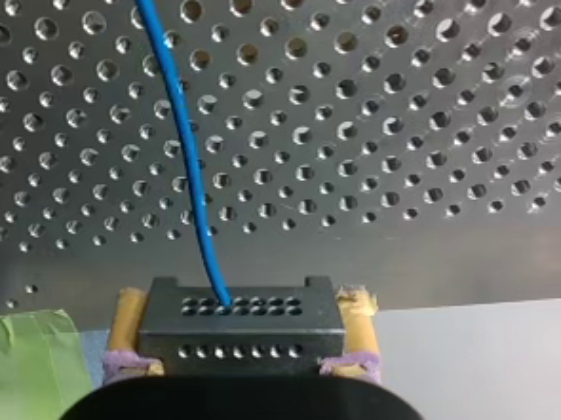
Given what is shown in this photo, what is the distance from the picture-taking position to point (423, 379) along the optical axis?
1.239ft

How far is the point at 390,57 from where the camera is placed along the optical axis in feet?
0.790

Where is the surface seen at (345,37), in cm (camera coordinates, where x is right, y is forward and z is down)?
(2.6, 23.8, -7.0)

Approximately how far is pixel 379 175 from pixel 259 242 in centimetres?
7.0

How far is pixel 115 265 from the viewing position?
0.992 feet

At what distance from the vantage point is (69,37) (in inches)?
9.03

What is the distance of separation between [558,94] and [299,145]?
110 mm

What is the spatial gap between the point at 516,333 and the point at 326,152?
175 mm

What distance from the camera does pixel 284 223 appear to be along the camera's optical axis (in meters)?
0.293

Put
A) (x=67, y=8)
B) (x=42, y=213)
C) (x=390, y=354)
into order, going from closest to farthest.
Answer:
(x=67, y=8), (x=42, y=213), (x=390, y=354)

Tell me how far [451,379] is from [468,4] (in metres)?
0.243

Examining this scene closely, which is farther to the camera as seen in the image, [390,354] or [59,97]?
[390,354]

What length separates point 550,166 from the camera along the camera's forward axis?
279mm

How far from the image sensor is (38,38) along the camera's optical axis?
22.9 cm

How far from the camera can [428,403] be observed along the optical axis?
0.395 m

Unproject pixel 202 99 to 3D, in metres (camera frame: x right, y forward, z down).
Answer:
(-0.034, 0.251, -0.049)

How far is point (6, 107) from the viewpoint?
0.814ft

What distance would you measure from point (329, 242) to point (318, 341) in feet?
0.664

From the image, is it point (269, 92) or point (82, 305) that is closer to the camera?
point (269, 92)

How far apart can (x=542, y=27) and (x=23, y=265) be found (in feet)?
0.884

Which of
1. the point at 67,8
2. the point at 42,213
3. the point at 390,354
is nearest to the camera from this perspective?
the point at 67,8

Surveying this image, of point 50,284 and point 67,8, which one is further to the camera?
point 50,284

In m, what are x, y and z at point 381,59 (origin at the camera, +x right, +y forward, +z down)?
(0.041, 0.242, -0.062)
